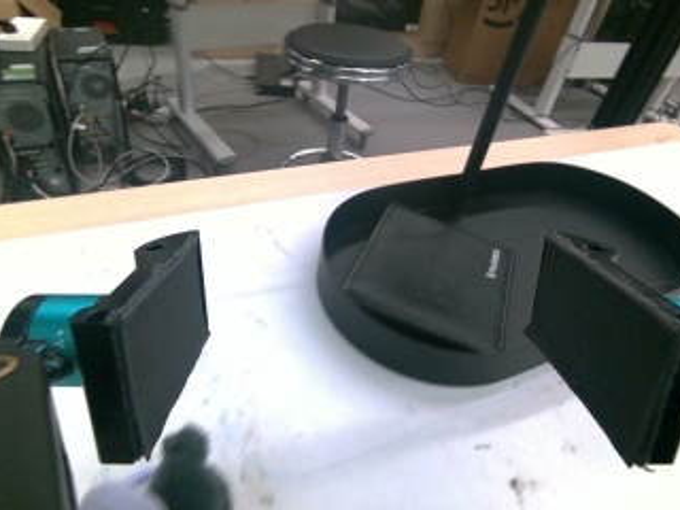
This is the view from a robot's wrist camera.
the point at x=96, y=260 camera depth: 28.6 centimeters
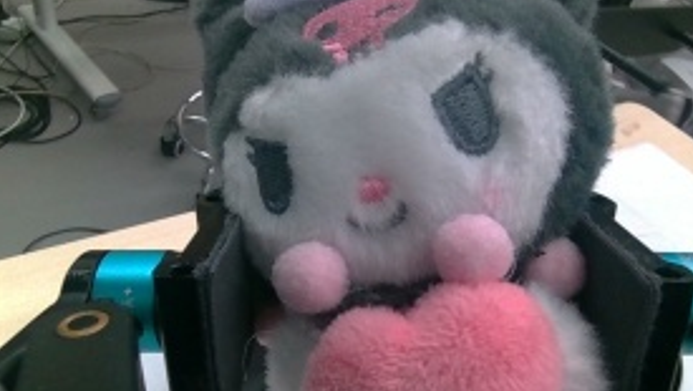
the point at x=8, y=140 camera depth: 126.1 centimeters
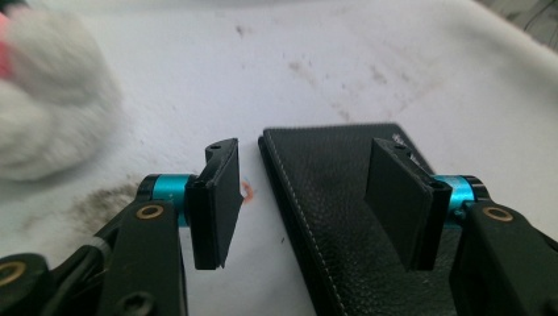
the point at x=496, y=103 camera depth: 27.9 centimeters
